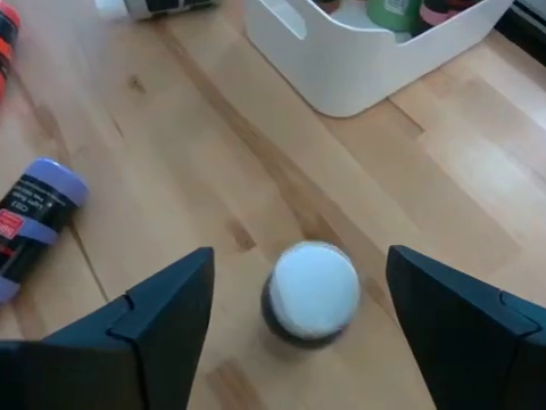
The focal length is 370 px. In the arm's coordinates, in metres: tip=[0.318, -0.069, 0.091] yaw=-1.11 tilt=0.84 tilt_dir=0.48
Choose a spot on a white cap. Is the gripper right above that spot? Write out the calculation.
White cap: pixel (309, 292)
Spot straight below the gripper: (309, 270)
Offset right in the picture ~ 0.000 m
Offset up in the picture ~ -0.007 m
Picture right, in the arm's axes = (cos(yaw), sin(yaw)) = (cos(-1.11), sin(-1.11)) = (0.445, -0.896)
Picture up, in the arm's axes = (-sin(yaw), cos(yaw)) = (0.896, 0.445)
Move = offset right * picture right + offset up * picture up = 0.000 * (0.445, -0.896) + (-0.007) * (0.896, 0.445) = (-0.006, -0.003) m
Target = tip + move = (0.318, -0.069) + (-0.006, -0.003) = (0.312, -0.072) m
Distance to move = sqrt((-0.006)**2 + (-0.003)**2) = 0.007 m
Lined up (within 0.02 m)? 0.007 < 0.02, so yes
